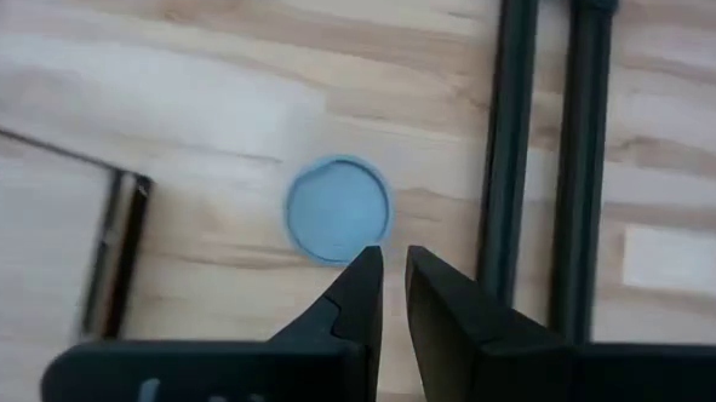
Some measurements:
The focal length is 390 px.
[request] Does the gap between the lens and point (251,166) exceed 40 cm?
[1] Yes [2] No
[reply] [2] No
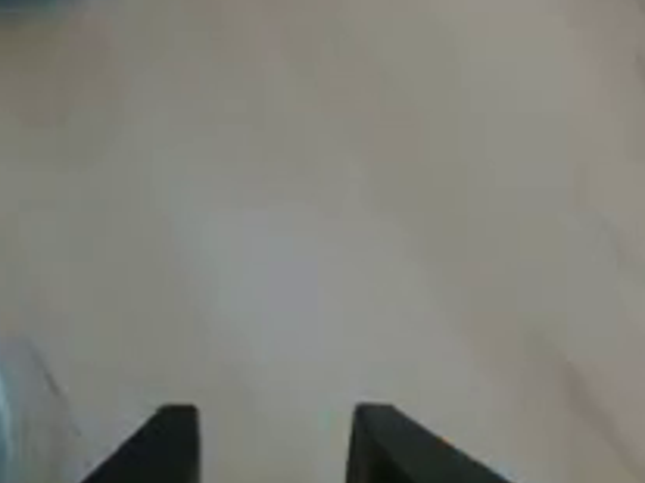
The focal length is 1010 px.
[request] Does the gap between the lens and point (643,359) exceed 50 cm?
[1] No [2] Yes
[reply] [1] No
